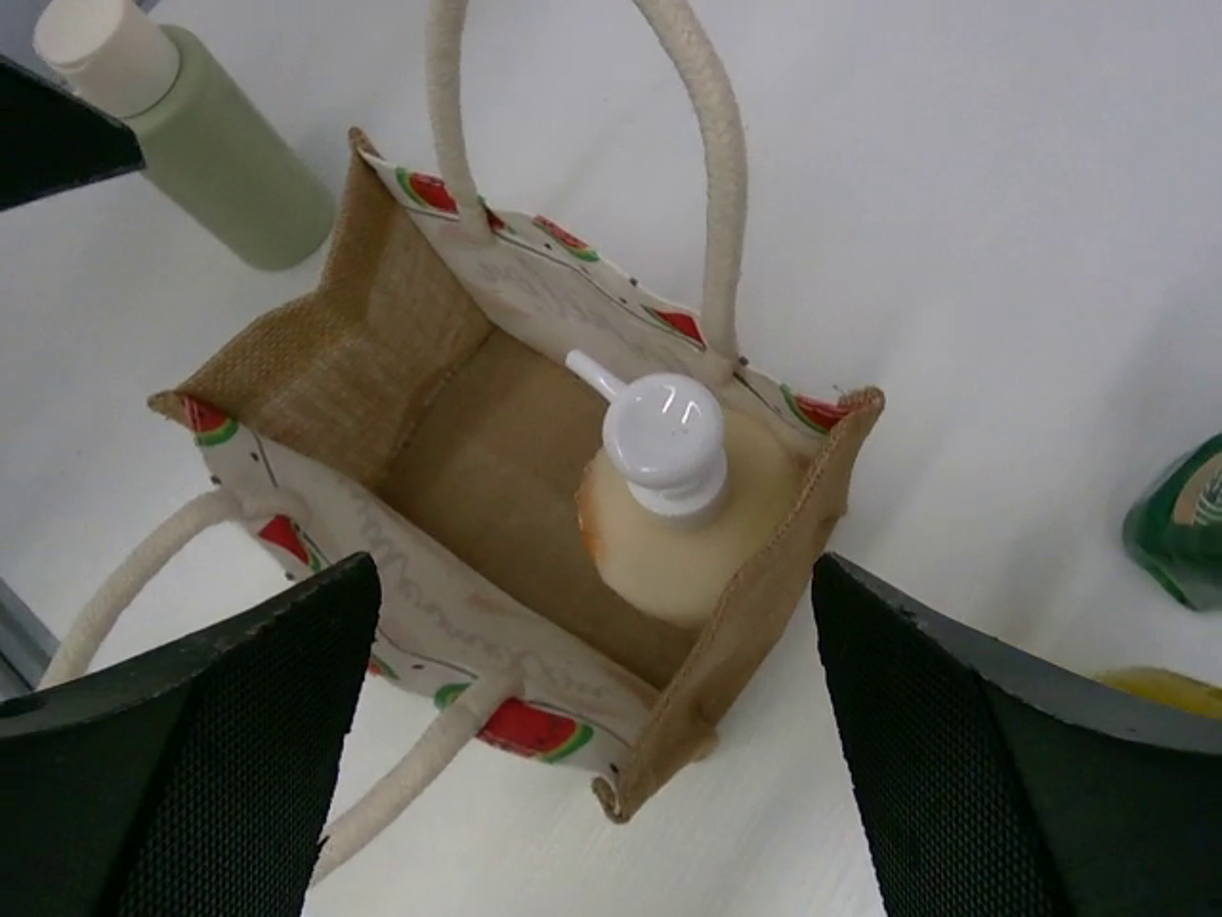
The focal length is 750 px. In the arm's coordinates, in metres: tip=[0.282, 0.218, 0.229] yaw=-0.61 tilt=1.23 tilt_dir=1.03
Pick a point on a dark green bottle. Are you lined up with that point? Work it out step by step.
Dark green bottle: pixel (1184, 526)
Going straight down, the gripper lands at: (676, 666)
Gap right in the picture ≈ 0.198 m
Gap up in the picture ≈ 0.043 m
Picture right, in the arm's axes = (cos(yaw), sin(yaw)) = (cos(-0.61), sin(-0.61)) = (0.820, -0.573)
Picture up, in the arm's axes = (-sin(yaw), cos(yaw)) = (0.573, 0.820)
Move = gap right · picture right + gap up · picture up = 0.198 · (0.820, -0.573) + 0.043 · (0.573, 0.820) = (0.187, -0.078) m
Target = tip + move = (0.282, 0.218) + (0.187, -0.078) = (0.469, 0.140) m
Distance to move = √(0.187² + (-0.078)²) = 0.203 m
Lined up (within 0.02 m)? 0.203 ≥ 0.02, so no
